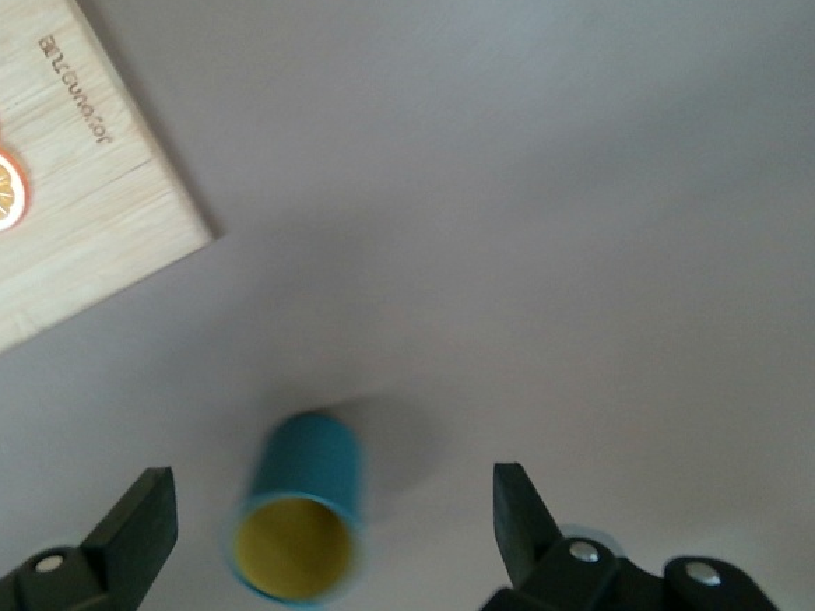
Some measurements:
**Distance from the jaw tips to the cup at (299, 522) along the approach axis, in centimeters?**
20 centimeters

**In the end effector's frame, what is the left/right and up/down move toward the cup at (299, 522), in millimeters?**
Left: 37 millimeters, down: 135 millimeters

